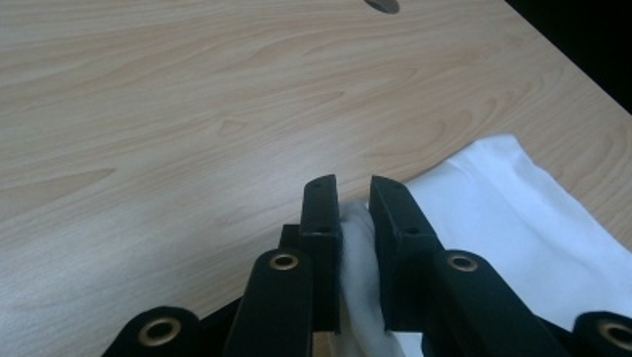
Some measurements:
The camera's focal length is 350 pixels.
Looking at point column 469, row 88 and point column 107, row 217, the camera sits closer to point column 107, row 217.
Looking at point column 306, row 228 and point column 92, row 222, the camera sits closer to point column 306, row 228.
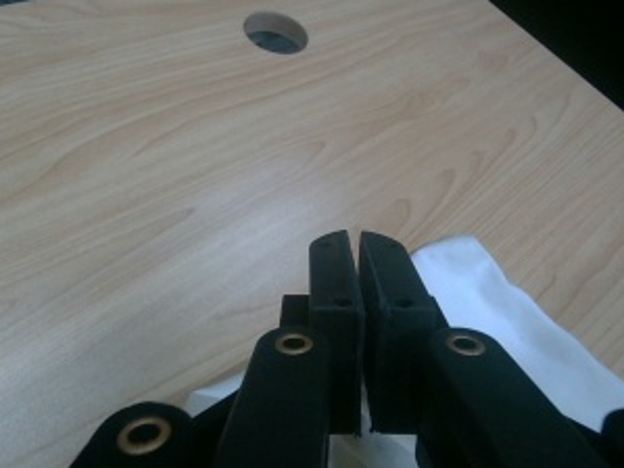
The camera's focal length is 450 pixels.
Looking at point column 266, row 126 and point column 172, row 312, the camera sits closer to point column 172, row 312.
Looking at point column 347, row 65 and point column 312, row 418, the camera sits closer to point column 312, row 418.
